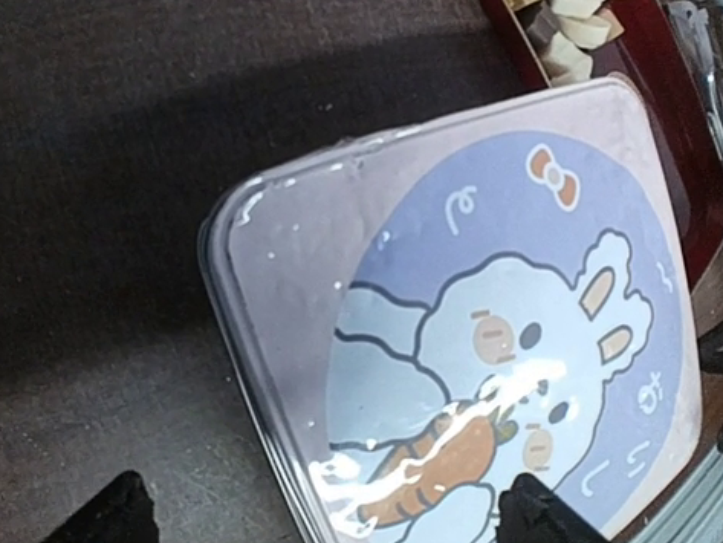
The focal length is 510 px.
Operator: In which direction and by how much should the end effector translate sideways to align with the lid?
A: 34mm to the left B: 34mm to the right
Robot: B: 34mm to the right
Operator: which way to nudge the arm for the tray located at (647,54), left or right
A: left B: right
Robot: B: right
Operator: Work out whether, in its camera frame, the gripper shifts up or down to point straight at the tray located at (647,54).
A: up B: down
Robot: A: up
Operator: For the tool to point directly at the lid, does it move up or down in the camera picture?
A: down B: up
Robot: B: up
Operator: How far ahead, along the approach direction, is the tray located at (647,54) from the gripper fingers?
A: 153mm B: 260mm C: 442mm D: 753mm
Robot: B: 260mm
